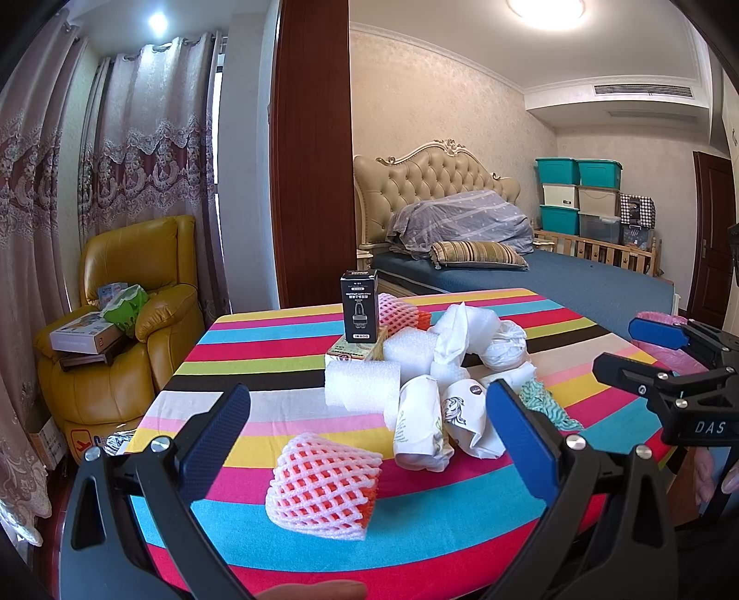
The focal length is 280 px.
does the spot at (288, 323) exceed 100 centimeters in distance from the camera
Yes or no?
No.
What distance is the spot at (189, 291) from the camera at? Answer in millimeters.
Roughly 1199 millimeters.
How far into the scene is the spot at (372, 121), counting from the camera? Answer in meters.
Approximately 2.013 meters.
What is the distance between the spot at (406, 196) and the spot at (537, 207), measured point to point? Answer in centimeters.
About 219.3 centimeters apart.
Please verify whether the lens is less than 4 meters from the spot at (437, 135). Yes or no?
Yes.
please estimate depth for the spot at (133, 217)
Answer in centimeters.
That's 133.0 centimeters.
